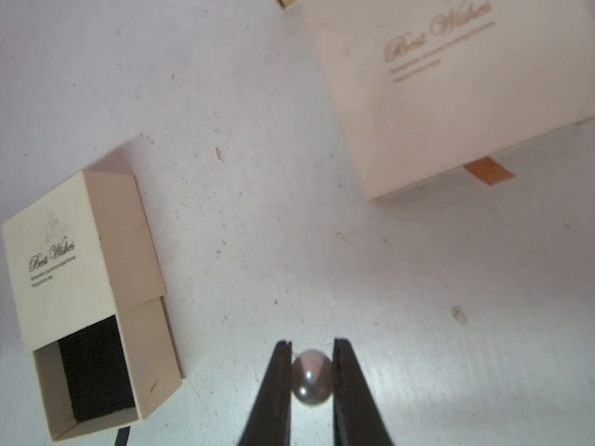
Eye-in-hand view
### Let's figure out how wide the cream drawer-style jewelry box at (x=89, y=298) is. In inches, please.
3.6 in.

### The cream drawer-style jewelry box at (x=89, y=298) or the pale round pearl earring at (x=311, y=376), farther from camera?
The cream drawer-style jewelry box.

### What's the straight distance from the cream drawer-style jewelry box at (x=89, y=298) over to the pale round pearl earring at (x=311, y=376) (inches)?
5.8 in.

